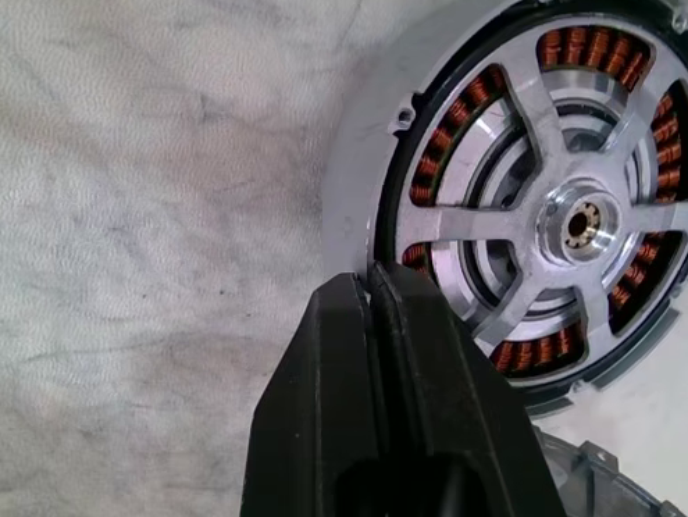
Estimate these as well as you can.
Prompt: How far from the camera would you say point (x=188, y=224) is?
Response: 12.3 cm.

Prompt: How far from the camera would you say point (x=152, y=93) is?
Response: 11.0 cm.

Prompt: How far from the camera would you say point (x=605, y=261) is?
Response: 12.2 cm.

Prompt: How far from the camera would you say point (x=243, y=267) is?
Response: 13.2 cm.

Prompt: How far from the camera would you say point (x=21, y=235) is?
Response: 10.9 cm.

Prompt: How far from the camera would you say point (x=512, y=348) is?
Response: 13.3 cm.

